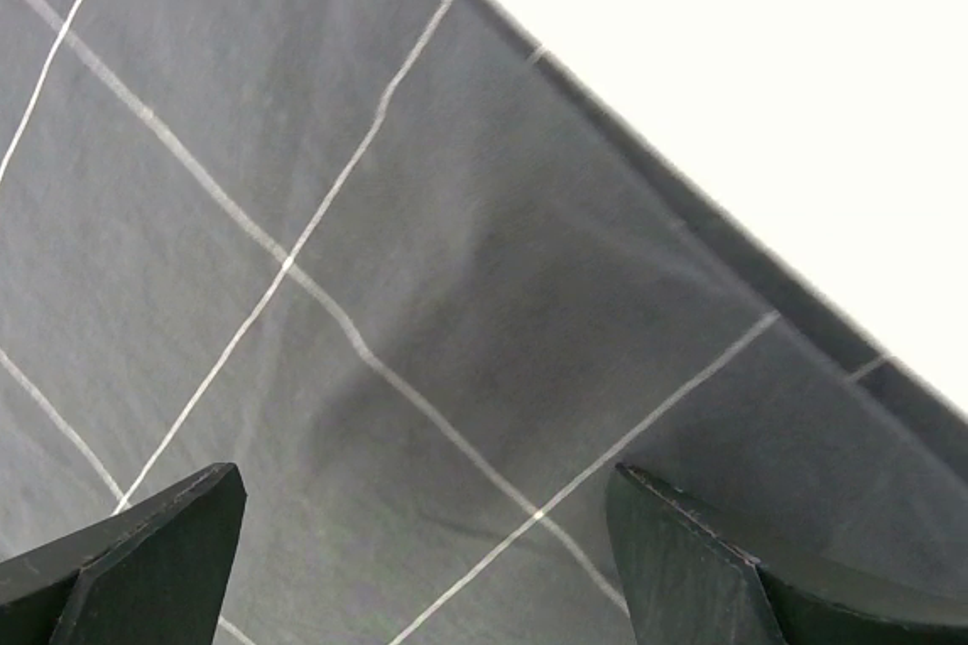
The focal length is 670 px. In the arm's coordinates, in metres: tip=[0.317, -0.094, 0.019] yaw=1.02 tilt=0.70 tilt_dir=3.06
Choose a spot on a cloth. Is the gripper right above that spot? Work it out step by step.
Cloth: pixel (311, 237)
Going straight down, the gripper lands at: (443, 458)
Offset right in the image ≈ -0.033 m
Offset up in the image ≈ 0.052 m
Image right, in the arm's axes = (cos(yaw), sin(yaw)) = (cos(1.02), sin(1.02)) = (0.523, 0.852)
Image up, in the arm's axes = (-sin(yaw), cos(yaw)) = (-0.852, 0.523)
Move = offset right * image right + offset up * image up = -0.033 * (0.523, 0.852) + 0.052 * (-0.852, 0.523) = (-0.062, -0.001) m
Goal = tip + move = (0.317, -0.094) + (-0.062, -0.001) = (0.255, -0.095) m
Length of the move = sqrt((-0.062)^2 + (-0.001)^2) = 0.062 m
Lined up (within 0.02 m)? 0.062 >= 0.02, so no
